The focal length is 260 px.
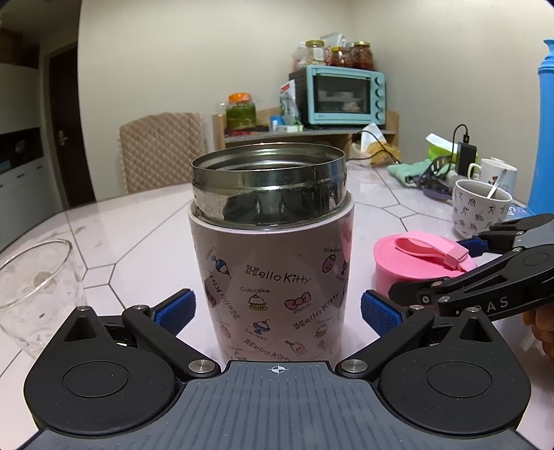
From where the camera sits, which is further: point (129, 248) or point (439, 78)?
point (439, 78)

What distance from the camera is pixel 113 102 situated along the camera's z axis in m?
0.998

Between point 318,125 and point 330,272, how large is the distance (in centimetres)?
112.1

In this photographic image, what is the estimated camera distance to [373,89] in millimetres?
1074

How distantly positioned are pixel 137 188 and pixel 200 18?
36.25 inches

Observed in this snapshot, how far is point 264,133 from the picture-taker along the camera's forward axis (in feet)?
3.449

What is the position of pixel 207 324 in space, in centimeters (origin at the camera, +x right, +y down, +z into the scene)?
(-5.6, 7.5, 18.9)

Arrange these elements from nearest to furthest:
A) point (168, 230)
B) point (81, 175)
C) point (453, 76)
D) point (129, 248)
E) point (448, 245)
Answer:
point (448, 245) < point (129, 248) < point (168, 230) < point (453, 76) < point (81, 175)

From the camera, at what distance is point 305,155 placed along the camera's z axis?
0.428 feet

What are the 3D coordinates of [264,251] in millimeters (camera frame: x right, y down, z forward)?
(-5, 8, 97)

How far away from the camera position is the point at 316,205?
9.9cm

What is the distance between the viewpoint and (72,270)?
0.121 metres

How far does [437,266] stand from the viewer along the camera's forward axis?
0.552 feet

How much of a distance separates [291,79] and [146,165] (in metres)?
0.811

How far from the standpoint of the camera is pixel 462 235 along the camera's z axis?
0.894ft

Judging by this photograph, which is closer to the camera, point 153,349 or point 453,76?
point 153,349

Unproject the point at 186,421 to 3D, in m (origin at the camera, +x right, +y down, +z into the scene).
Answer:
(-0.019, 0.040, 0.041)

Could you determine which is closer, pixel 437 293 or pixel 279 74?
pixel 437 293

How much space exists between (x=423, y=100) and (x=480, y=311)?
1165 mm

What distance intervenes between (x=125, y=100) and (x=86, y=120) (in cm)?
24.4

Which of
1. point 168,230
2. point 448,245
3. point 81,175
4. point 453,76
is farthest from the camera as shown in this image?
point 81,175

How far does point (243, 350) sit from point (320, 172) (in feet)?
0.314

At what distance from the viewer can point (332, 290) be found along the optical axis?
115 mm
